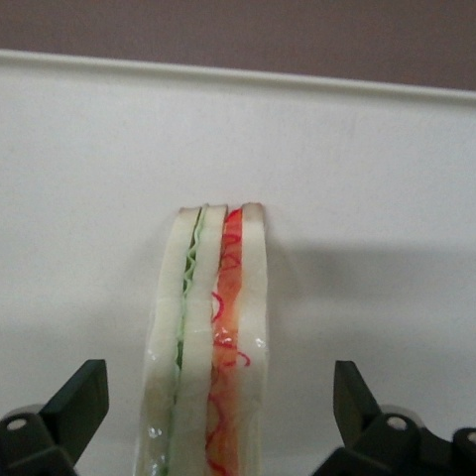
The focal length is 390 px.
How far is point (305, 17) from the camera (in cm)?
20.0
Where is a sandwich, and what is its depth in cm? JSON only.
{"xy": [212, 337], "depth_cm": 14.2}
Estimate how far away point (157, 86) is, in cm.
20.4
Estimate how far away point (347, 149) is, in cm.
21.0
